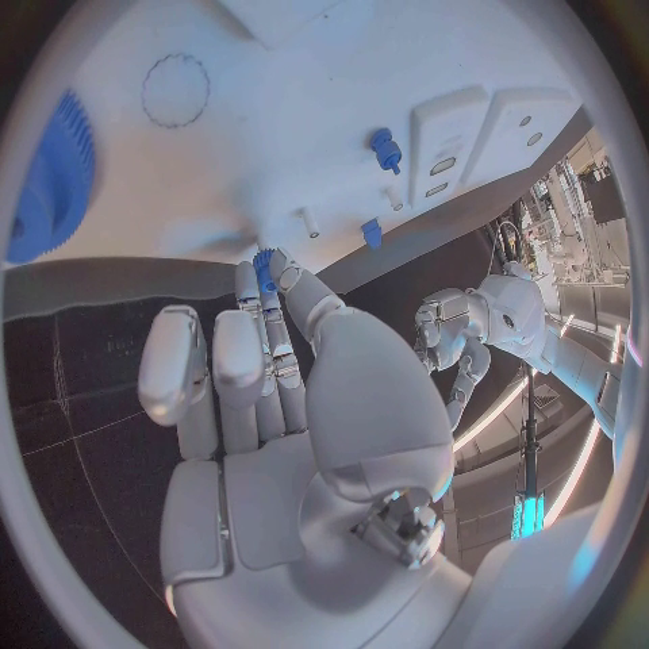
Does the board @ column 271, row 122 lie beyond 1.1 inches of the camera?
Answer:
yep
Does point column 279, row 185 lie beyond 9.1 inches of the camera?
Answer:
nope
Does point column 349, row 166 lie beyond 8.6 inches of the camera?
Answer:
nope
Does point column 427, row 176 lie beyond 3 inches of the camera?
Answer:
yep
Does point column 330, row 149 lie beyond 6.6 inches of the camera?
Answer:
nope
Does point column 227, row 212 lie beyond 2 inches of the camera?
Answer:
yep
What's the camera depth reading for point column 360, row 123?
Answer:
2.8 inches
How much is the distance from the board @ column 271, row 122 to point column 349, row 166?
Answer:
2.4 inches
